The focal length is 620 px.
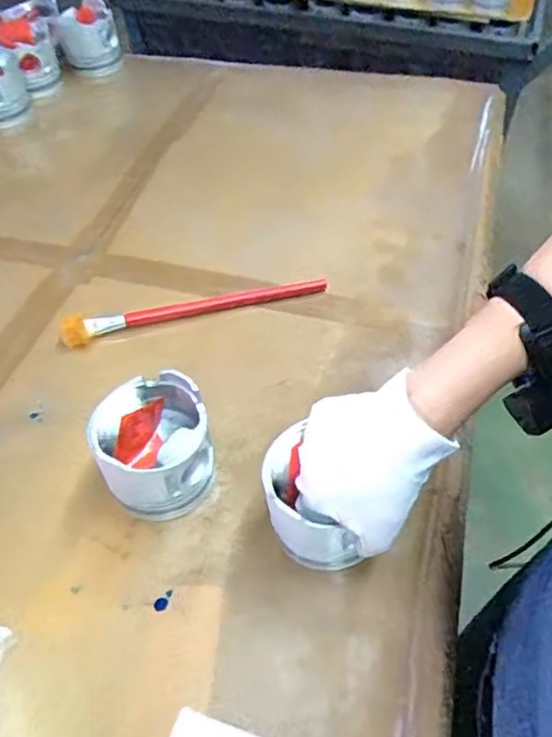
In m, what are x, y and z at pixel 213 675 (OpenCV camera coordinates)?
(-0.044, 0.217, 0.451)

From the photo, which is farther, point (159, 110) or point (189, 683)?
point (159, 110)

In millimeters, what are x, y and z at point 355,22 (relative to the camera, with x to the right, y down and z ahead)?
(212, -919, 1624)

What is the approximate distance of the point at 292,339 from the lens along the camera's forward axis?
66.1cm

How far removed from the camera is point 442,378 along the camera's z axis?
1.301 feet

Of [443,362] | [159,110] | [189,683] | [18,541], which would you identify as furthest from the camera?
[159,110]

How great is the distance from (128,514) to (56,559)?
65 mm

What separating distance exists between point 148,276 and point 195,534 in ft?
1.04

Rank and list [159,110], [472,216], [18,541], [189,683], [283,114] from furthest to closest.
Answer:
[159,110], [283,114], [472,216], [18,541], [189,683]

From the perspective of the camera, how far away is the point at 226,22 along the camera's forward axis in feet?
5.38

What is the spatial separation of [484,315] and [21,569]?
0.41 m

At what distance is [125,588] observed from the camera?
49.4cm

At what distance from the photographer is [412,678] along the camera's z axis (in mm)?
439

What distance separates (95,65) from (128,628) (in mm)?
938

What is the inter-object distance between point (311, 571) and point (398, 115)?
28.88 inches

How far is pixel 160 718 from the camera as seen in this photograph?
0.44 m

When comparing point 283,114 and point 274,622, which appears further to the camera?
point 283,114

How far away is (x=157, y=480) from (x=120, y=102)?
777mm

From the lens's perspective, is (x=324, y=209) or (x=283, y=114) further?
(x=283, y=114)

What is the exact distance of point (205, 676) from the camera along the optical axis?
17.76 inches

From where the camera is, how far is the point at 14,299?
0.72 meters

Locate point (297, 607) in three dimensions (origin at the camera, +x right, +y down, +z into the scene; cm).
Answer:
(1.6, 18.1, 48.0)

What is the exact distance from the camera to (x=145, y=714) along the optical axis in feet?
1.45
